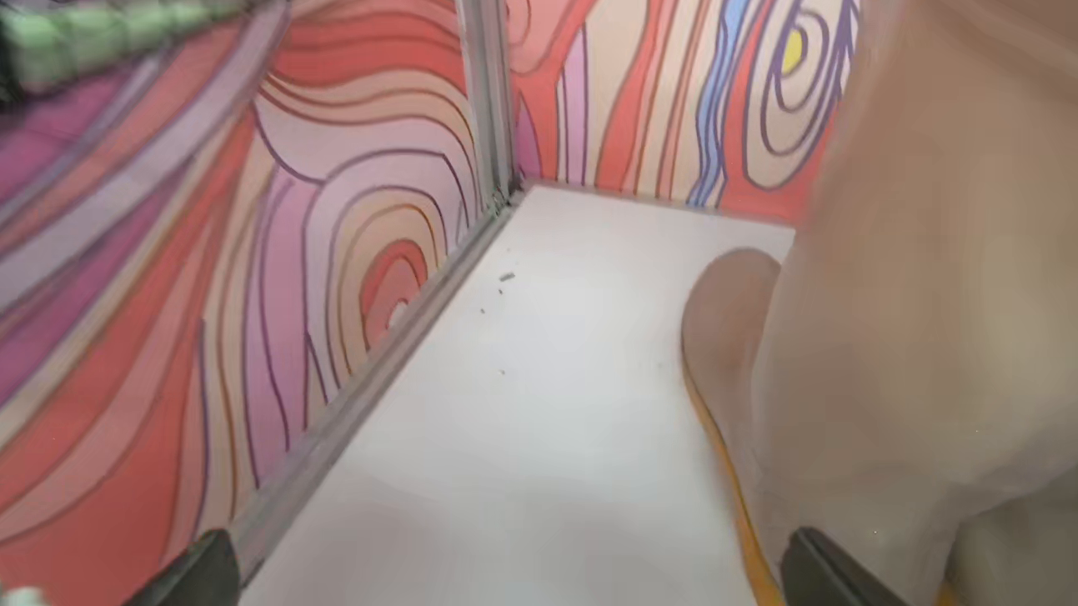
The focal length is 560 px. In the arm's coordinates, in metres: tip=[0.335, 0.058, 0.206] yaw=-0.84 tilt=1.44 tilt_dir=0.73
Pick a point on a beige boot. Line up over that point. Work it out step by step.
Beige boot: pixel (1052, 236)
Spot straight below the gripper: below the picture
Gap right in the picture ≈ 0.102 m
Gap up in the picture ≈ 0.035 m
Picture right, in the arm's axes = (cos(yaw), sin(yaw)) = (cos(-0.84), sin(-0.84)) = (0.667, -0.745)
Picture up, in the arm's axes = (-sin(yaw), cos(yaw)) = (0.745, 0.667)
Move = gap right · picture right + gap up · picture up = 0.102 · (0.667, -0.745) + 0.035 · (0.745, 0.667) = (0.094, -0.053) m
Goal = tip + move = (0.335, 0.058) + (0.094, -0.053) = (0.429, 0.005) m
Length of the move = √(0.094² + (-0.053)²) = 0.108 m
Lined up before moving (within 0.02 m)? 0.108 ≥ 0.02, so no
